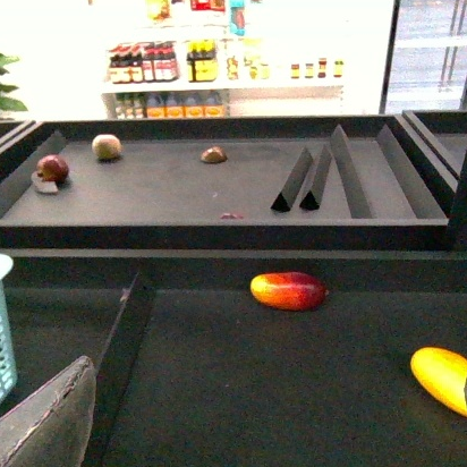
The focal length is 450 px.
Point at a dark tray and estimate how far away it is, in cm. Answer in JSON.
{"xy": [266, 423], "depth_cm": 57.9}
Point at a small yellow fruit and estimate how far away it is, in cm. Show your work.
Location: (440, 368)
Endpoints: (433, 396), (460, 355)
Apparent size = √((460 - 433)² + (396 - 355)²) = 49 px
True size ≈ 6.6 cm
Distance = focal length · true size / apparent size = 450 · 6.6 / 49 = 60.6 cm
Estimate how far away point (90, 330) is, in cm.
73.0
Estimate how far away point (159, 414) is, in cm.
59.3
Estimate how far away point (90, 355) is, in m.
0.681
